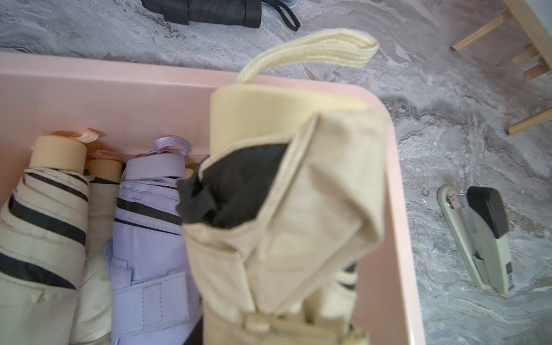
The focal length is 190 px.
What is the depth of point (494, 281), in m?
0.271
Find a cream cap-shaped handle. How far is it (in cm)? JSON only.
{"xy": [58, 152], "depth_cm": 13.8}
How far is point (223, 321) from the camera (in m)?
0.058
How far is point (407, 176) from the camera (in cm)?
30.4
